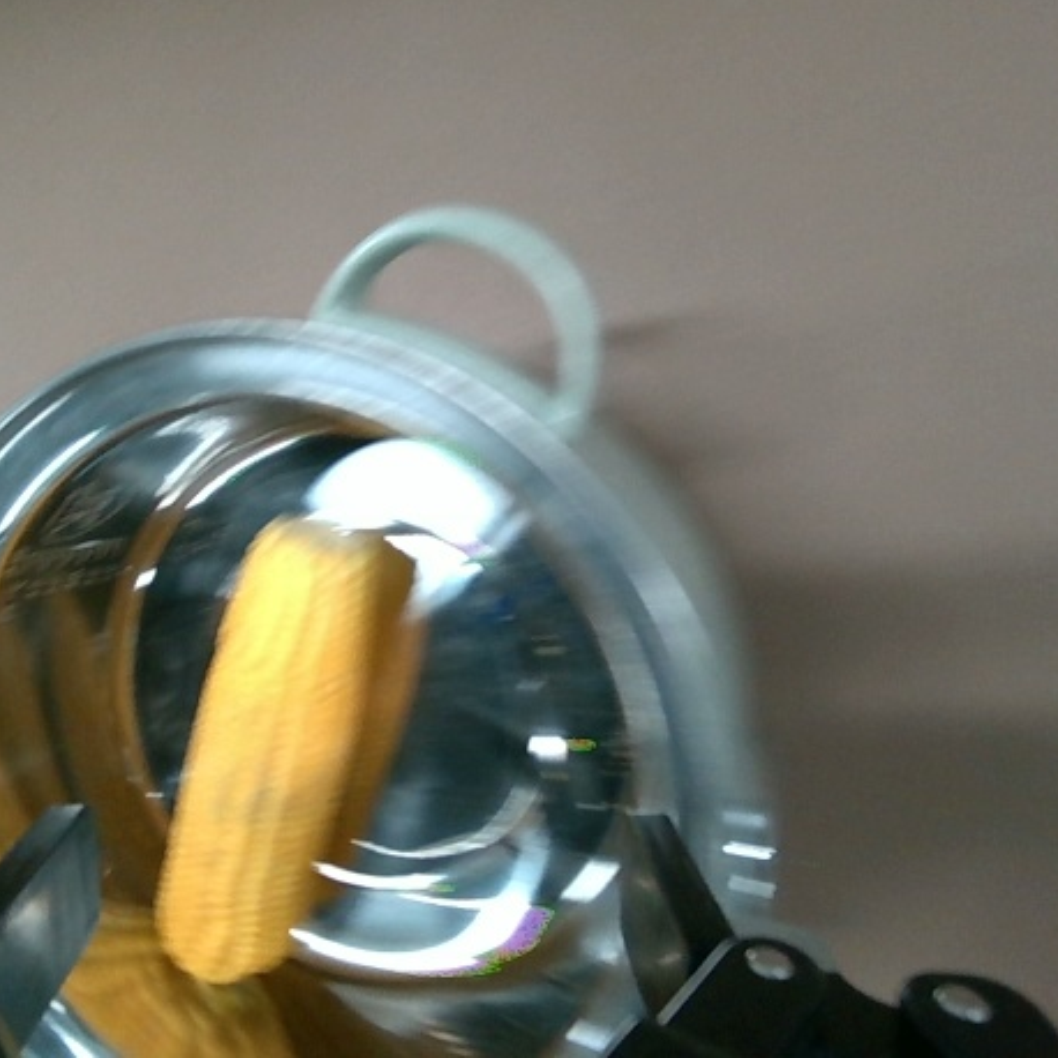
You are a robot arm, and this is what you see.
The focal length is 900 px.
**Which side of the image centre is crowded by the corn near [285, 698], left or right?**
left

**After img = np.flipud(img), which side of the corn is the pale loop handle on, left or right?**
right

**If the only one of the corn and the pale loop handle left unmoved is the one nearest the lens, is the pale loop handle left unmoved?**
no

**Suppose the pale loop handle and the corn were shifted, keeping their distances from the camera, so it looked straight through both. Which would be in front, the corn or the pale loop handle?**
the corn

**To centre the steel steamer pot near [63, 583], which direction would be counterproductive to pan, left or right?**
right

